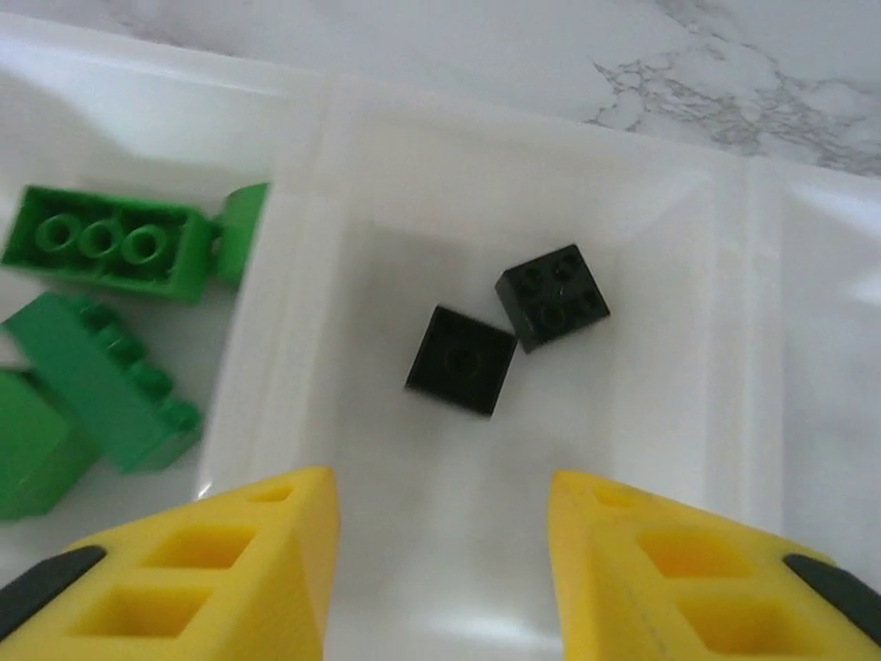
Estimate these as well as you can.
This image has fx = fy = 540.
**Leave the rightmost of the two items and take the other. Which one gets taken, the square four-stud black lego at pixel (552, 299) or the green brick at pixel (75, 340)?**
the green brick

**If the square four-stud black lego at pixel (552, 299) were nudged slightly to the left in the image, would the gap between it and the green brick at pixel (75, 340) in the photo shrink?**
yes

